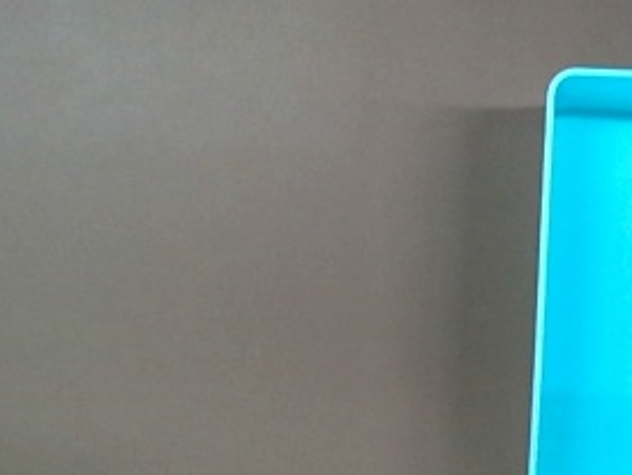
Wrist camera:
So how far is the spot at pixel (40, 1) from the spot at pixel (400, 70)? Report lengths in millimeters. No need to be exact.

239 millimeters

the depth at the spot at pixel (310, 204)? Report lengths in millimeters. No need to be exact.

595 millimeters

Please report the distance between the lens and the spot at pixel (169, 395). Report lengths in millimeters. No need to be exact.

619 millimeters

